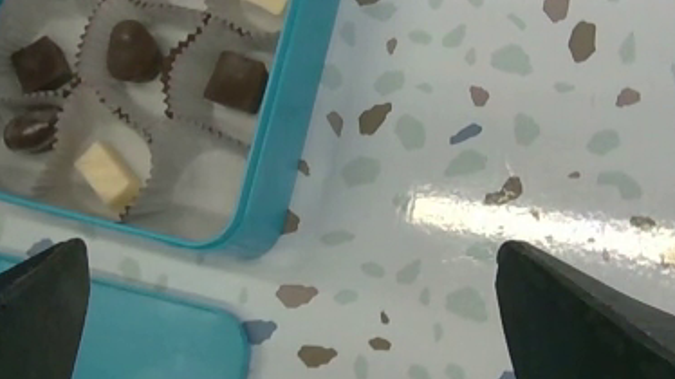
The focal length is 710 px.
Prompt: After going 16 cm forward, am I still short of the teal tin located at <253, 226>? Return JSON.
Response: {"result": false}

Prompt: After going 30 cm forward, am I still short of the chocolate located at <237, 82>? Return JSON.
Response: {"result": false}

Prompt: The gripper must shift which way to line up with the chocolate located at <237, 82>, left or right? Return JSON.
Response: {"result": "left"}

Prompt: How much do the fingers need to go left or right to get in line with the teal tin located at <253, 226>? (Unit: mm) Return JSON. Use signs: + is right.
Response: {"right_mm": -19}

